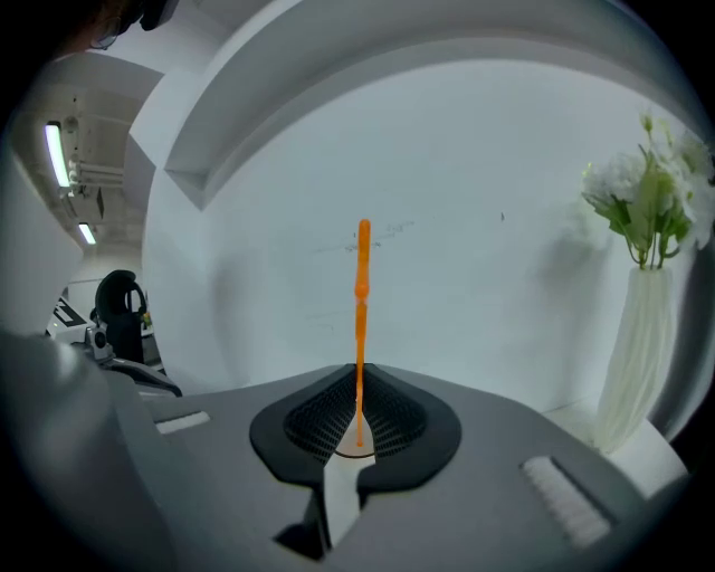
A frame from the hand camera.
distance camera the spot at (295, 250)
In meters, please. Leave out the unit. -> 0.270
The spot at (216, 239) — depth in meters? Leave out the unit. -> 0.395
Compute the norm of the vector from the spot at (247, 237) to the spot at (400, 219). In meters, please. Leave out the unit. -> 0.323
Is the spot at (465, 177) more distant from the camera than 0.3 m? True or false? -> false
Distance of the spot at (465, 177) relative to the spot at (460, 311) in meters? Leave out the unit. -> 0.162
For this photo, is the spot at (460, 311) or the spot at (215, 292) closer to the camera? -> spot at (460, 311)
How far off is the spot at (295, 250) from the spot at (215, 292) in meters? Leave out the unit. -> 0.372
